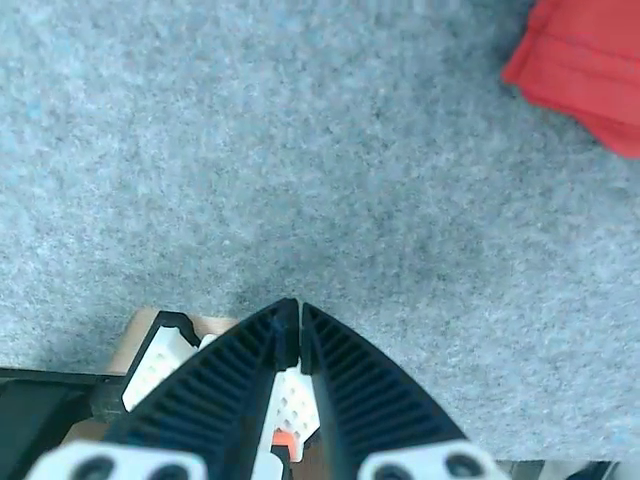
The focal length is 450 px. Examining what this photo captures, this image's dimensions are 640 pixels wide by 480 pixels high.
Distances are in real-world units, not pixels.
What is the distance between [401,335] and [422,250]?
0.052 meters

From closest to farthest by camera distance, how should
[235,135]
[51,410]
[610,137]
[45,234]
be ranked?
[610,137], [235,135], [45,234], [51,410]

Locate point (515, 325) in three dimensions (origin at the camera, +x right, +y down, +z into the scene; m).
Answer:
(0.091, 0.042, 0.222)

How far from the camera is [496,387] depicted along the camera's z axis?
24.3 centimetres

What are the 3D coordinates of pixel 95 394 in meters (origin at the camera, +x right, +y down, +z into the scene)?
(-0.139, 0.091, 0.268)

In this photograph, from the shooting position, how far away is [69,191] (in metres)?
0.202

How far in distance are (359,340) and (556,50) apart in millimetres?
107

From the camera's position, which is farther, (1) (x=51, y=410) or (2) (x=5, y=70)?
(1) (x=51, y=410)

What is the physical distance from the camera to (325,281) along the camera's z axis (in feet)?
0.707

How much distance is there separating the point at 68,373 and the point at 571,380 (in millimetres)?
281

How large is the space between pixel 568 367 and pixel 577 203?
0.096m

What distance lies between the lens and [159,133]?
0.608ft

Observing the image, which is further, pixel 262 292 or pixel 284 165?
pixel 262 292

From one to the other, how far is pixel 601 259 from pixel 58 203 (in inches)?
9.67

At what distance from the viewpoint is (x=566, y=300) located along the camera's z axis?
21.4 centimetres

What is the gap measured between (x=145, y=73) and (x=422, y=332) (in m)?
0.170

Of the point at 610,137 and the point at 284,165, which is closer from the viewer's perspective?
the point at 610,137

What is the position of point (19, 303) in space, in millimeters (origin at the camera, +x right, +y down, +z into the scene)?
(-164, 33, 238)

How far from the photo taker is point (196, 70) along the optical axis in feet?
0.564

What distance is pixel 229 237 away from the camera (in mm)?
207

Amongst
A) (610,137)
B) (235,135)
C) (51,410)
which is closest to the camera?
(610,137)

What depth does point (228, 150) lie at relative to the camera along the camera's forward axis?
187 millimetres

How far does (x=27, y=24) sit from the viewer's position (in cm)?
16.7
